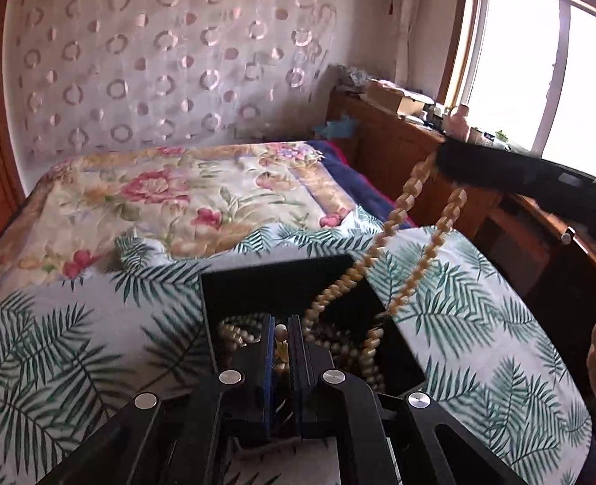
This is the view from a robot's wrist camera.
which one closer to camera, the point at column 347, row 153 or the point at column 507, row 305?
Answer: Of the point at column 347, row 153 and the point at column 507, row 305, nearest the camera position is the point at column 507, row 305.
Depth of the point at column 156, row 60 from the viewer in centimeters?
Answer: The camera depth at the point at column 156, row 60 is 128.7 cm.
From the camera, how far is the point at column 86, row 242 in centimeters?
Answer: The range from the camera to the point at column 86, row 242 is 59.8 cm.
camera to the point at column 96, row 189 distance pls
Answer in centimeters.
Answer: From the viewpoint of this photo, the point at column 96, row 189 is 79.8 cm away.
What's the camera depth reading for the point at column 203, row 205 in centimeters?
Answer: From where the picture was taken, the point at column 203, row 205 is about 83.2 cm away.
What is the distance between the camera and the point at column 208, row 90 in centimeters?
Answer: In camera coordinates, the point at column 208, row 90 has a depth of 159.3 cm.
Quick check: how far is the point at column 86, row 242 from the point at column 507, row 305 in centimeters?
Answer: A string stretched from the point at column 86, row 242 to the point at column 507, row 305 would measure 94.2 cm.
